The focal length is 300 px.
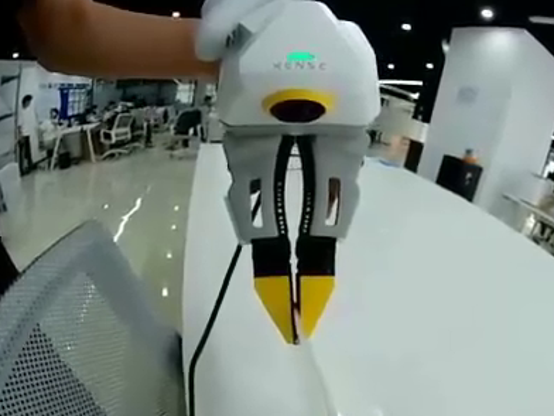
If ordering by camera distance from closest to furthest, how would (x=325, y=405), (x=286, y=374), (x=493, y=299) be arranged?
(x=325, y=405) → (x=286, y=374) → (x=493, y=299)

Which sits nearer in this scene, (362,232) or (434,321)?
(434,321)

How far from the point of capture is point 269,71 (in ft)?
0.37

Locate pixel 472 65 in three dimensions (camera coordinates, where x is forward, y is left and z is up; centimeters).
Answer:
(222.7, -175.0, 153.2)

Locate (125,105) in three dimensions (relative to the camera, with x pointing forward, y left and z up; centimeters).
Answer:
(488.2, 287.8, 205.2)

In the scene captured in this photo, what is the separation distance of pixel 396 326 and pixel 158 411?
1.024ft

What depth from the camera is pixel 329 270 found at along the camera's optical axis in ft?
0.57

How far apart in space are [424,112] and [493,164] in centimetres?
153.3

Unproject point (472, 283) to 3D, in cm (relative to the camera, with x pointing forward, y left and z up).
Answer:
(48.7, -38.8, -13.6)

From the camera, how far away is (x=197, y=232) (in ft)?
1.82

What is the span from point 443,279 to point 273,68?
1.727 feet

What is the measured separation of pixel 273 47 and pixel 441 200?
123.6cm

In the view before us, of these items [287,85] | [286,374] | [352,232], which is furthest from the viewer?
[352,232]

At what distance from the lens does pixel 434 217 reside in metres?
0.87

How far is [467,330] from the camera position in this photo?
1.145 ft

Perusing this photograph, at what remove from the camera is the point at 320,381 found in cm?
26.1

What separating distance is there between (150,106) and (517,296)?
614.6cm

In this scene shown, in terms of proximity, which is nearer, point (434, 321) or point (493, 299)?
point (434, 321)

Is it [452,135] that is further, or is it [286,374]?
[452,135]

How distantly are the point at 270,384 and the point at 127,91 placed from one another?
6225 mm

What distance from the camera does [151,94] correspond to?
535.1 cm

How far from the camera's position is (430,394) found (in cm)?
24.3

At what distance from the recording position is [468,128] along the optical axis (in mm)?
2299
